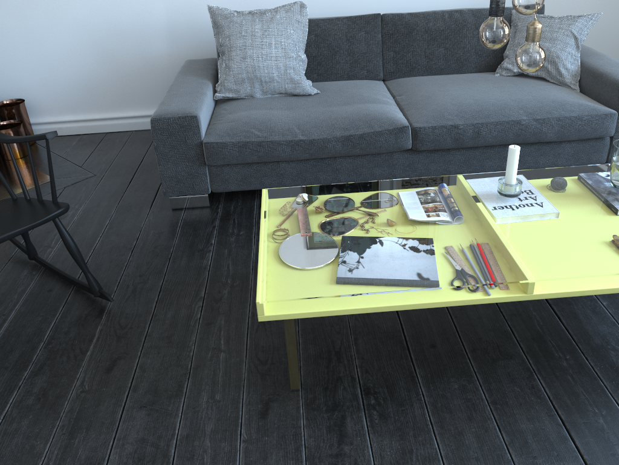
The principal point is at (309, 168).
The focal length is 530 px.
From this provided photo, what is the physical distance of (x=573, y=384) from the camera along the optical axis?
1.54 metres

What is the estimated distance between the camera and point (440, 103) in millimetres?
2586

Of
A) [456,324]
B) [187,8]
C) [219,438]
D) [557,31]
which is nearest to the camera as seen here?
[219,438]

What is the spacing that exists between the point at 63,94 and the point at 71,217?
1.23 m

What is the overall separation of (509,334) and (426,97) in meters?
1.31

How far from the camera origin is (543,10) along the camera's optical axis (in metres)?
3.03

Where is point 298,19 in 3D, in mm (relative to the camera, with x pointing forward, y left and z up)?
(2836, 60, 797)

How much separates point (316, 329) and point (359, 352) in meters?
0.17

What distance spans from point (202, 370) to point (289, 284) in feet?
32.2

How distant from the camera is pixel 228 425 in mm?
1476

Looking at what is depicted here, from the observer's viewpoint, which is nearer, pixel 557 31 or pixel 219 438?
pixel 219 438

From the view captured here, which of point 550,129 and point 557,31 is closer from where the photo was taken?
point 550,129

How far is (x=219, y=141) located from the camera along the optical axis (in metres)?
2.40

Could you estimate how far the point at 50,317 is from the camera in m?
1.92

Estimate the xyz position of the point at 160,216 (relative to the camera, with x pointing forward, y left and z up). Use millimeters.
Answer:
(2530, 708, -225)

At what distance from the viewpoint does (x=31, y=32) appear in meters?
3.28

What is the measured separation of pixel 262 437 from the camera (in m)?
1.44

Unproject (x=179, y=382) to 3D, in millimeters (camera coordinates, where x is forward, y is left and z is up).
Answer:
(1620, 395, -650)

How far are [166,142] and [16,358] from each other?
1.04 m

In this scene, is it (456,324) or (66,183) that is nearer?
(456,324)

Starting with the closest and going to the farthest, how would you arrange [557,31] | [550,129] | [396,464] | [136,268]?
1. [396,464]
2. [136,268]
3. [550,129]
4. [557,31]

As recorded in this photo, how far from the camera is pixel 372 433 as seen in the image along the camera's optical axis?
143cm

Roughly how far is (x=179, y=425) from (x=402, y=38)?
90.2 inches
